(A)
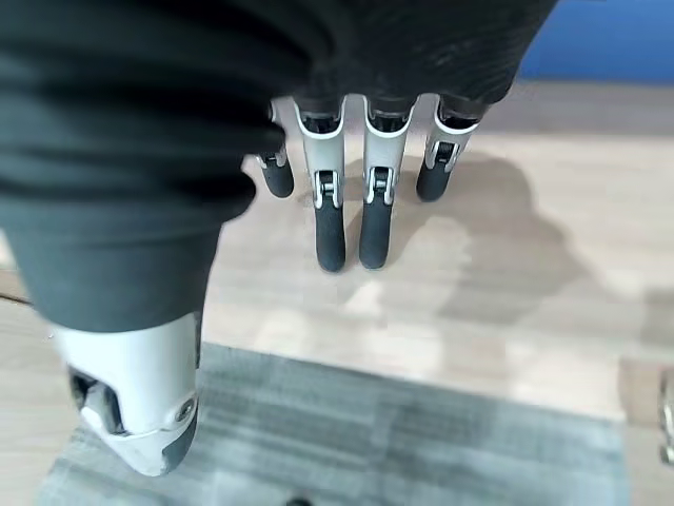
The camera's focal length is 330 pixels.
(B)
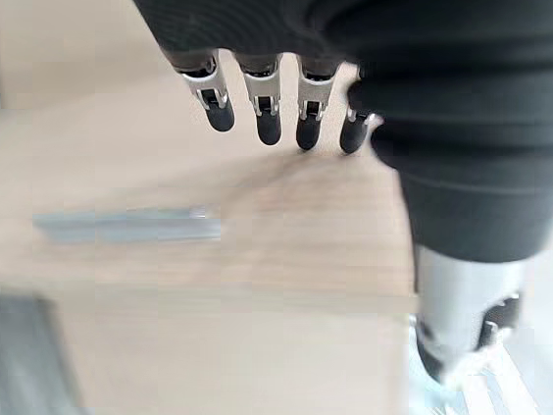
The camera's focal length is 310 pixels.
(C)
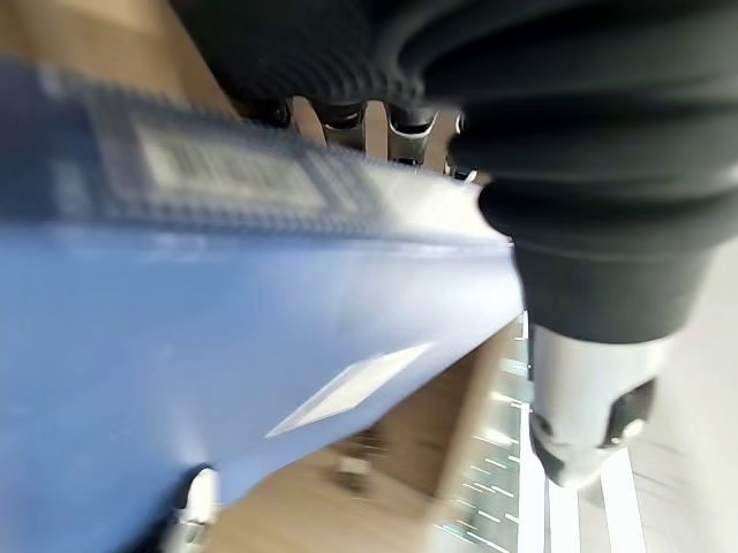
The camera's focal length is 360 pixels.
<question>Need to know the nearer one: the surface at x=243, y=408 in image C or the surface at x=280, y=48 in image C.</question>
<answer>the surface at x=280, y=48 in image C</answer>
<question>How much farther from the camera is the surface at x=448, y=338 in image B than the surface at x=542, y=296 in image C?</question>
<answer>3.8 centimetres</answer>
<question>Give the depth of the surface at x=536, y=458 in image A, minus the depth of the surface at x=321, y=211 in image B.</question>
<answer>35.5 centimetres</answer>
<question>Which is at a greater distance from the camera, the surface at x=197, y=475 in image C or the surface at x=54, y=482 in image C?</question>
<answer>the surface at x=197, y=475 in image C</answer>
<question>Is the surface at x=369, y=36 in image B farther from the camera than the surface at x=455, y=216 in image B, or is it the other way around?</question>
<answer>the surface at x=455, y=216 in image B</answer>
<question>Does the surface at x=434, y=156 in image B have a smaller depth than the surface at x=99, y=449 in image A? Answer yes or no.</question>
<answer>yes</answer>
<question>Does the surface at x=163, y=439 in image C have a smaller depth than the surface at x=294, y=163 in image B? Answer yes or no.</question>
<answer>yes</answer>
